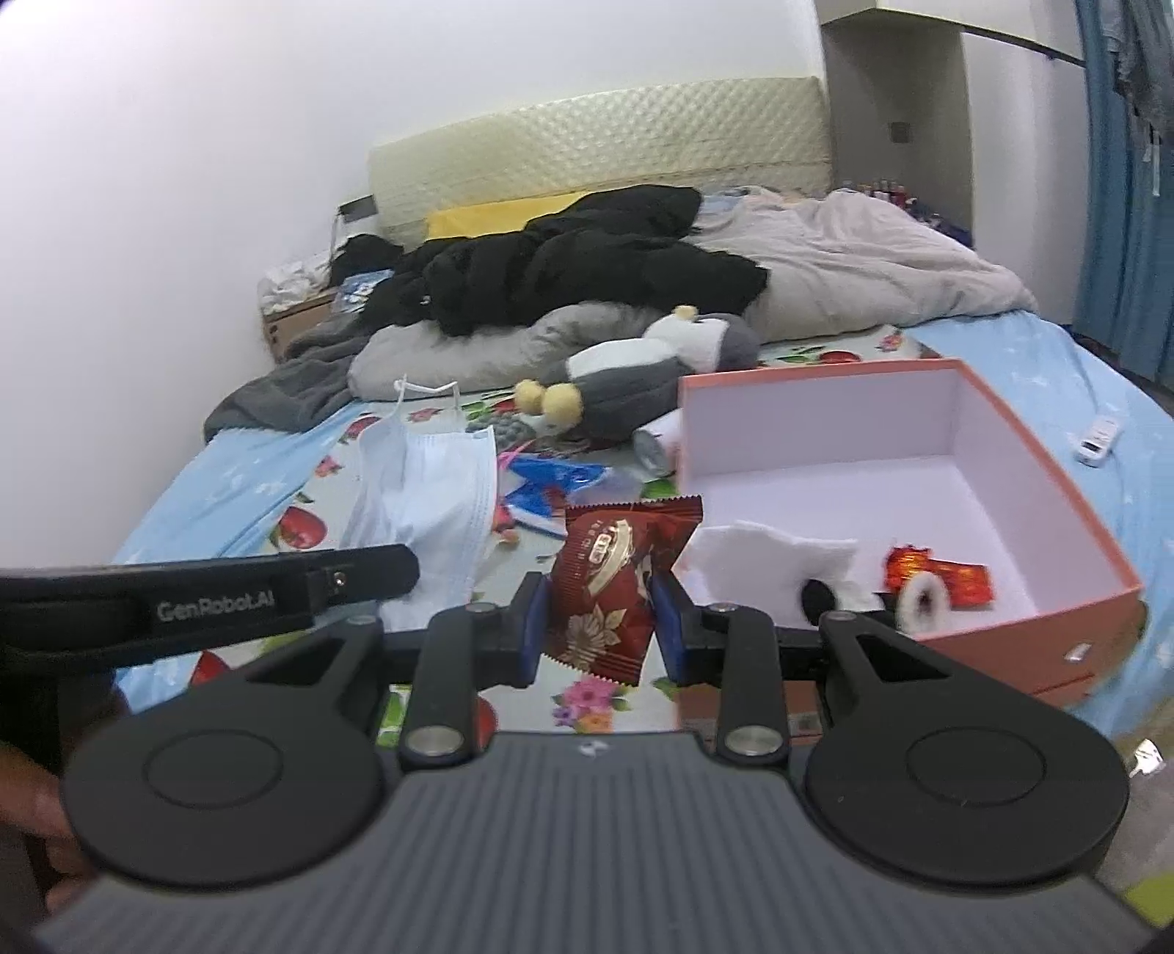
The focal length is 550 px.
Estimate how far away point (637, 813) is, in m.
0.050
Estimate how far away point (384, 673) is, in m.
0.090
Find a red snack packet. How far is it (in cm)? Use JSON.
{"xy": [601, 610], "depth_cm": 14.3}
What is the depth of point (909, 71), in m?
1.497
